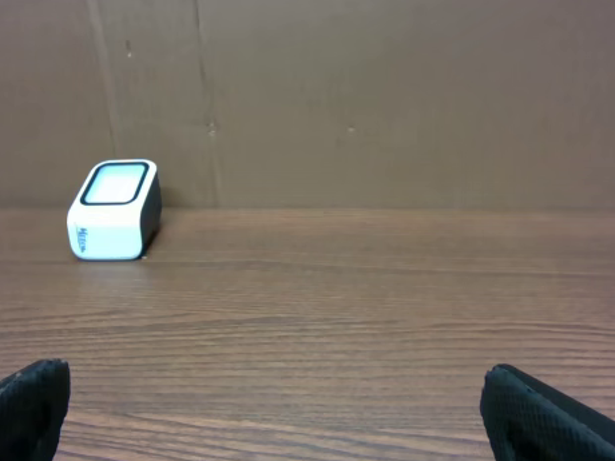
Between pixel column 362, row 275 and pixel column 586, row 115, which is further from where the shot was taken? Pixel column 586, row 115
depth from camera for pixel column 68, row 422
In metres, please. 0.299 m
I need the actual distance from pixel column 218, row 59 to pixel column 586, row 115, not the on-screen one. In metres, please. 0.466 m
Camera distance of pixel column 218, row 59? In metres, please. 0.552 m
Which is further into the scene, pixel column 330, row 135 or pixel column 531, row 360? Pixel column 330, row 135
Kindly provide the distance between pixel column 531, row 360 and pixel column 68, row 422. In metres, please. 0.355 m
